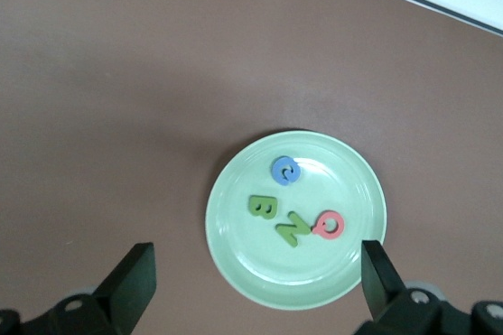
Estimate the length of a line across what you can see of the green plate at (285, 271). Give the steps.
Actual size ≈ 19.8 cm
Edges: (249, 297), (340, 141)
Size in the image = √((340 - 249)² + (297 - 141)²) = 181 px
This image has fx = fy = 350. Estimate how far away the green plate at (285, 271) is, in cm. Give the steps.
Distance = focal length × actual size / size in the image = 350 × 19.8 / 181 = 38.3 cm
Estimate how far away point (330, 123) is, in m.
0.401
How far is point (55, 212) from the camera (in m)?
0.380
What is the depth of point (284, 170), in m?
0.392
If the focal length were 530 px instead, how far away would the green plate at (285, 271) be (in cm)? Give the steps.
Distance = focal length × actual size / size in the image = 530 × 19.8 / 181 = 58.0 cm
